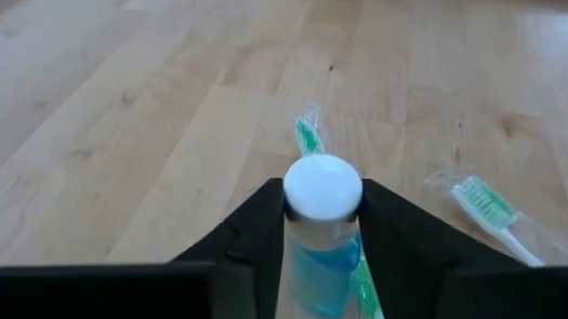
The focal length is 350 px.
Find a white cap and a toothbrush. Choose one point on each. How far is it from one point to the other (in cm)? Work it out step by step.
White cap: at (322, 184), depth ≈ 9.7 cm
Toothbrush: at (484, 203), depth ≈ 19.3 cm
Offset in the image plane ≈ 10.2 cm
Depth offset = 19.3 - 9.7 = 9.6 cm
Total distance = sqrt(offset in the image plane^2 + depth offset^2) = sqrt(10.2^2 + 9.6^2) = 14.0 cm
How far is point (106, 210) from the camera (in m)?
0.190
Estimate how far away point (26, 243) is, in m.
0.177
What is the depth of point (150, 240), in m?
0.179
